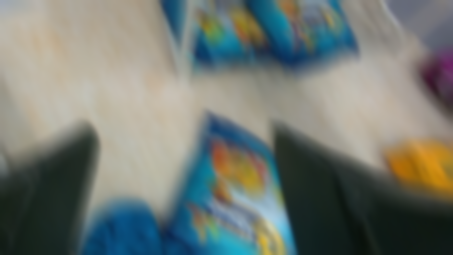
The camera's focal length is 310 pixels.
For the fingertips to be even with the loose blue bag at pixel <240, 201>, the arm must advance 2.7 in.
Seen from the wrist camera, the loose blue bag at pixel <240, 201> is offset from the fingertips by 2.8 in right.
